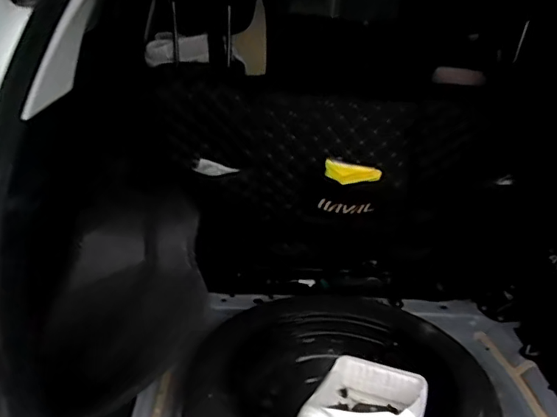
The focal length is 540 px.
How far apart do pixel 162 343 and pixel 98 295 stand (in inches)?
4.82

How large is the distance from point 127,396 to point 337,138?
704 mm

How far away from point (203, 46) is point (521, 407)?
1097 mm

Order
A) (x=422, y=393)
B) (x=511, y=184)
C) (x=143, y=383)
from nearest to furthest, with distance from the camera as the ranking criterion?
(x=143, y=383), (x=422, y=393), (x=511, y=184)

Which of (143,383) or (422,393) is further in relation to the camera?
(422,393)

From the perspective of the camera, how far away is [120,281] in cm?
78.7

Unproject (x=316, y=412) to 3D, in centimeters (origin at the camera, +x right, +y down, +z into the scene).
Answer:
(7.0, 37.3, 94.1)

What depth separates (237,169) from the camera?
49.73 inches

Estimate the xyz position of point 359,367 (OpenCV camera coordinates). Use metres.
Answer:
(0.181, 0.353, 1.156)

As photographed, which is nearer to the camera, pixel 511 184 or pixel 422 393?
pixel 422 393

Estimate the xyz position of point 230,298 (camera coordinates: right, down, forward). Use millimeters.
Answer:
(-139, 266, 1549)

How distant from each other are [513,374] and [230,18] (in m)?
1.10

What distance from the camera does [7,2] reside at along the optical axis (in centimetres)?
74.1

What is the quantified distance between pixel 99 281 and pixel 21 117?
24.9 centimetres

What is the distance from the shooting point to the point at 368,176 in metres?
1.23

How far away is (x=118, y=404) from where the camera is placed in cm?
78.6

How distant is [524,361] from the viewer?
1.37m

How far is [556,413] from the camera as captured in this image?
3.940 ft

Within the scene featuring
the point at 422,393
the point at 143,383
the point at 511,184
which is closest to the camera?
the point at 143,383

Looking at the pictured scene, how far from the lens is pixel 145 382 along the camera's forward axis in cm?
81.1

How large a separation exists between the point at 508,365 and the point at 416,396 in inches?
18.36

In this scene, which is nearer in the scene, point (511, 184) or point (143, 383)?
point (143, 383)

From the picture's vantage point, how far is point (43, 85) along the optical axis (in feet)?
2.20
